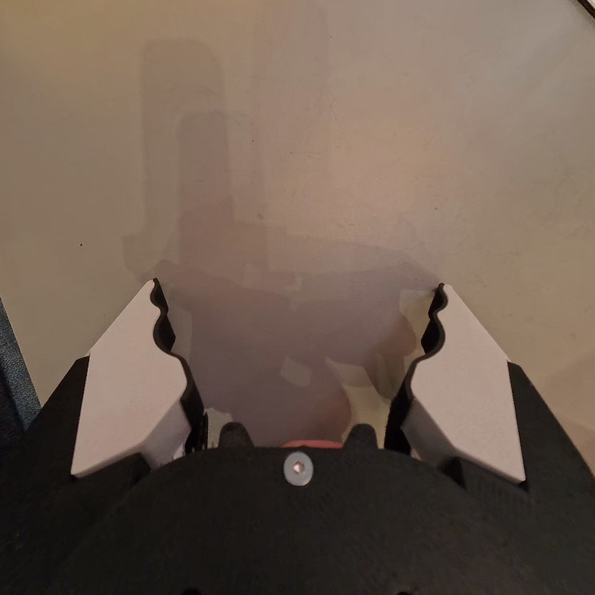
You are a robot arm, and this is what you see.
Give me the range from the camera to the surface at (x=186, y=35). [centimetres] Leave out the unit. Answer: 16.3
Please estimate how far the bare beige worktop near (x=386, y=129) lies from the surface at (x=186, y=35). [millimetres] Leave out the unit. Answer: 145
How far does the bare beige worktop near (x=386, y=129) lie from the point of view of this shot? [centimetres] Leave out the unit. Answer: 15.4
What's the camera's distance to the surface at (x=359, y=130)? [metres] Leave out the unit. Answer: 0.154
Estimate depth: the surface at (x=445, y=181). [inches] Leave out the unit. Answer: 5.9
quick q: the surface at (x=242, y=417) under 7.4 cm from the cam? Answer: No.
